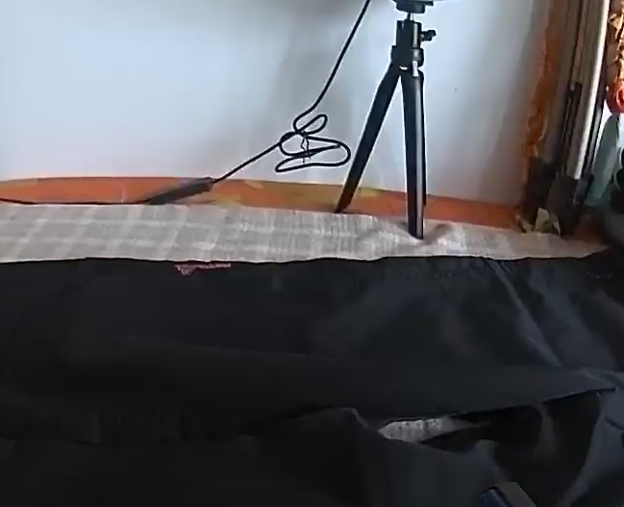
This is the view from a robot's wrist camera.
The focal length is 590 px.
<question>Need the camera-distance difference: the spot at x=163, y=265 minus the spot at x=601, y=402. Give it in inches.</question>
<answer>6.2</answer>
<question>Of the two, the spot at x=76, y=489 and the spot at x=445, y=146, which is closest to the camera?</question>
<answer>spot at x=76, y=489</answer>
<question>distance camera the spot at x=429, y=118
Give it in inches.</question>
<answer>24.6</answer>
